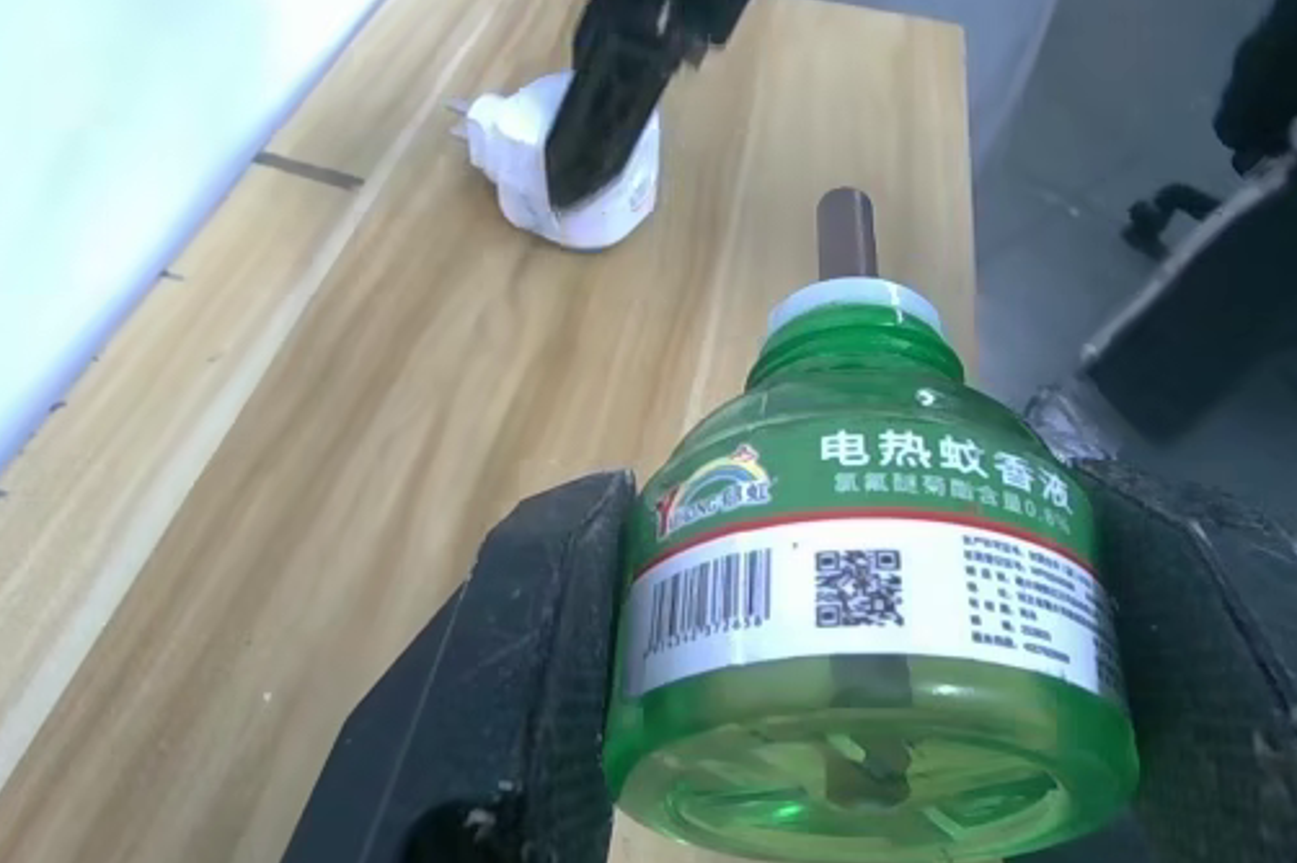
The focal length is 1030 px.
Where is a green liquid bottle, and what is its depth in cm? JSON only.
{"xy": [866, 675], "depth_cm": 6.5}
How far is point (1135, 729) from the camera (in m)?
0.078
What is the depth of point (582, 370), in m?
0.350
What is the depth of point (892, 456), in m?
0.076
